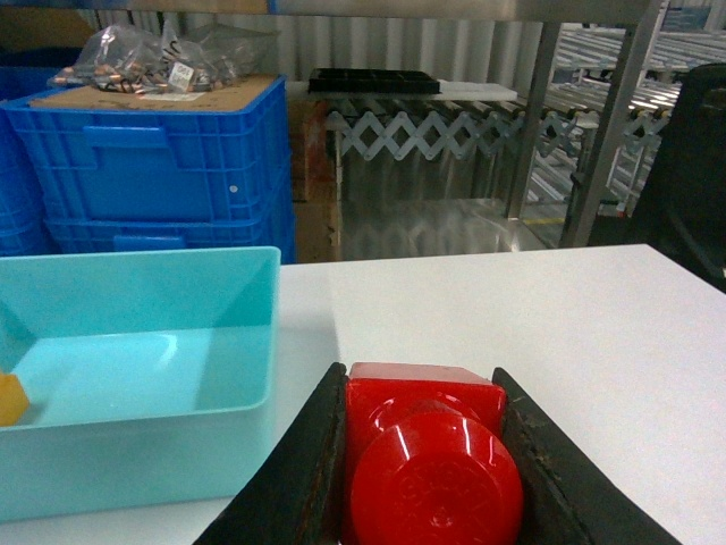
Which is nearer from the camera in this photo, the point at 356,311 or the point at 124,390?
the point at 124,390

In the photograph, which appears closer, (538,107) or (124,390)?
(124,390)

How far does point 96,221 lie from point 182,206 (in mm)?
129

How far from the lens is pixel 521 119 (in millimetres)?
1578

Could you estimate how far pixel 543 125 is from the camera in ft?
5.272

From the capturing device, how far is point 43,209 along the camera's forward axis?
666 millimetres

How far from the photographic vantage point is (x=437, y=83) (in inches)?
62.31

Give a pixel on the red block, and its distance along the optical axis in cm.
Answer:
[425, 455], 6.8 cm

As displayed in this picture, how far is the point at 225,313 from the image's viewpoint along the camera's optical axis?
1.692ft

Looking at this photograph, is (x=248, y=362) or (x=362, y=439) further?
(x=248, y=362)

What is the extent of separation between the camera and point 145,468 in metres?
0.312

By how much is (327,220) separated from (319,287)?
542mm

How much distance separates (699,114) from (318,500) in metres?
1.182

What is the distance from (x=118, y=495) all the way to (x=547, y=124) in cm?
169.2

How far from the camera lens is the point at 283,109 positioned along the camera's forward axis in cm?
90.2

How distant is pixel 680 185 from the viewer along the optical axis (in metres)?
1.038

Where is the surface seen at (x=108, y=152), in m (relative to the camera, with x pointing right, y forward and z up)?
(-0.355, 0.615, 0.178)

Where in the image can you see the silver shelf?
[590,114]

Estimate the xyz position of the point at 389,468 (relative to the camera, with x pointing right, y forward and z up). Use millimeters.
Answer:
(3, 69, -28)

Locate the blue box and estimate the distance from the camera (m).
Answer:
(137, 444), 0.296 m
